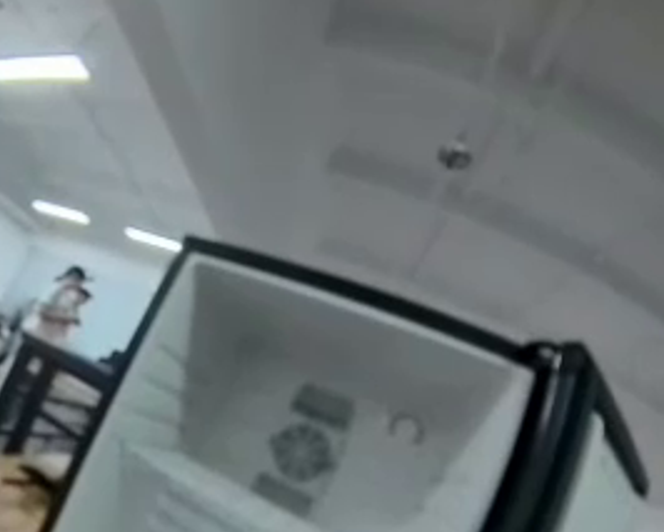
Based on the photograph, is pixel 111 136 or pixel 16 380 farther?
pixel 111 136

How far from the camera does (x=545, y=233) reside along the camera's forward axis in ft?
11.236

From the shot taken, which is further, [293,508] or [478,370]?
[293,508]

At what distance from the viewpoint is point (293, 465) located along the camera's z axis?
1.568ft

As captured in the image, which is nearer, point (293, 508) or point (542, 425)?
point (542, 425)

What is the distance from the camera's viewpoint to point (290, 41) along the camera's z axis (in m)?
2.196

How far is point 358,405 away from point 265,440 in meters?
0.144

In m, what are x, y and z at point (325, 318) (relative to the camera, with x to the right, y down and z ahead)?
(-0.006, 0.056, 0.415)

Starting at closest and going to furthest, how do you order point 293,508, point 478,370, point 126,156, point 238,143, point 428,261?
1. point 478,370
2. point 293,508
3. point 238,143
4. point 126,156
5. point 428,261

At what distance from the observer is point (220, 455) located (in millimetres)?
483

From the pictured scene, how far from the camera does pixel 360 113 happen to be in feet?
9.976

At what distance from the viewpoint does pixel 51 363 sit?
0.971 meters

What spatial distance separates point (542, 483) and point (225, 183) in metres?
2.092

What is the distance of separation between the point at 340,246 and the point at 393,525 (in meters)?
3.955

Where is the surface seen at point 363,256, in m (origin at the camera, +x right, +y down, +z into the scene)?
(0.348, -0.114, 4.417)

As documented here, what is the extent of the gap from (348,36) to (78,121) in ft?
8.549

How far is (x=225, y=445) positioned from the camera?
0.491 metres

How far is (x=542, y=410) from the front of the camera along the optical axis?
298mm

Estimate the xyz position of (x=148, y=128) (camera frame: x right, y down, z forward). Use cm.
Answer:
(-158.6, -134.4, 324.0)

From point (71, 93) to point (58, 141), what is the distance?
2.667ft

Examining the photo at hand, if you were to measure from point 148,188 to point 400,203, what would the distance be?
8.687 ft

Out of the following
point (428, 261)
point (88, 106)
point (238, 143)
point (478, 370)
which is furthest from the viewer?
point (428, 261)

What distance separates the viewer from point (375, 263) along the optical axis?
4.466 m
